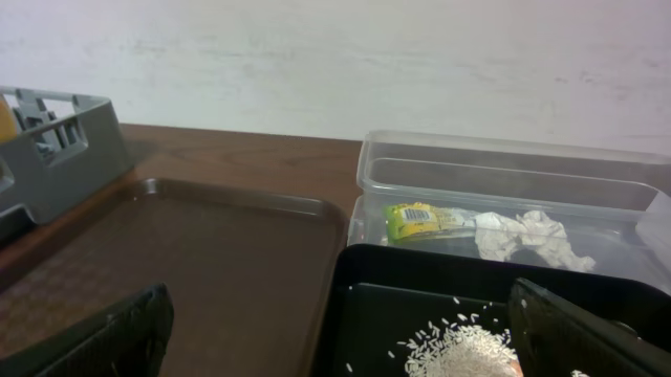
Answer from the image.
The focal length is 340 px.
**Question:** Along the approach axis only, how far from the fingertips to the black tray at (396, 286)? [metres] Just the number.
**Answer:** 0.179

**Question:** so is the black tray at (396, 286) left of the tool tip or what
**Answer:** No.

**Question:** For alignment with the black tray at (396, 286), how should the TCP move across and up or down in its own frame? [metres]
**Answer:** right 0.059; down 0.146

